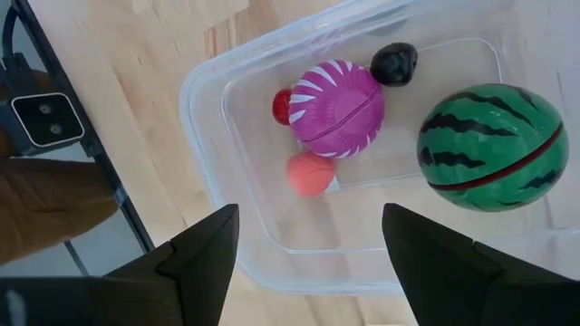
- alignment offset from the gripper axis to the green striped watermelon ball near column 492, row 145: 74 millimeters right and 21 millimeters up.
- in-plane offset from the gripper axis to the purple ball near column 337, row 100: 16 millimeters right and 33 millimeters up.
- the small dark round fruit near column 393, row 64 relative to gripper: 46 millimeters right, 51 millimeters up and 69 millimeters forward.
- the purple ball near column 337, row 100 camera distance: 156 millimeters.
